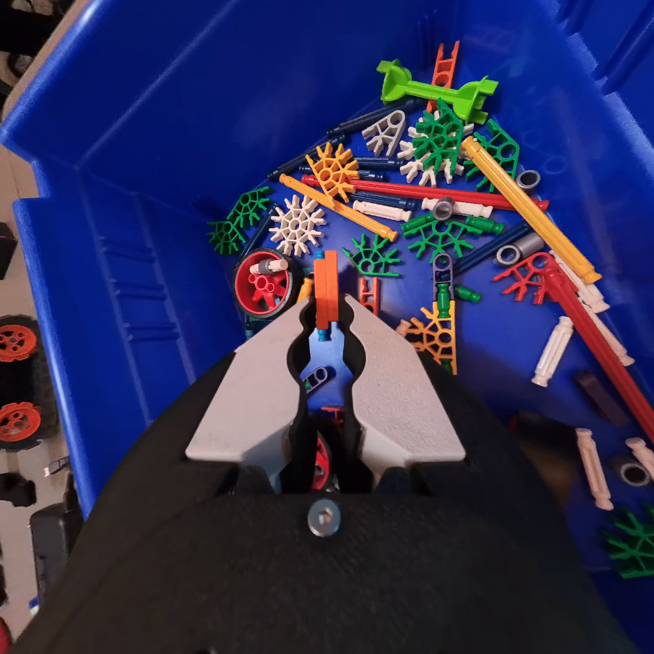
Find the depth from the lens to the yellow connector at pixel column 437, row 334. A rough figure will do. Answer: ~5 inches
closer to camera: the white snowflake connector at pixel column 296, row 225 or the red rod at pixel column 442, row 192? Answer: The red rod
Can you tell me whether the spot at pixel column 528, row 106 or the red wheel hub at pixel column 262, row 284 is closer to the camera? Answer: The spot at pixel column 528, row 106
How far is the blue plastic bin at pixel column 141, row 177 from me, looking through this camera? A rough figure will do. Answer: ~6 inches
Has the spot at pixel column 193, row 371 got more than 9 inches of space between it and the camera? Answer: No
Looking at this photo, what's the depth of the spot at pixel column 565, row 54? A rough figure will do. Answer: ~4 inches
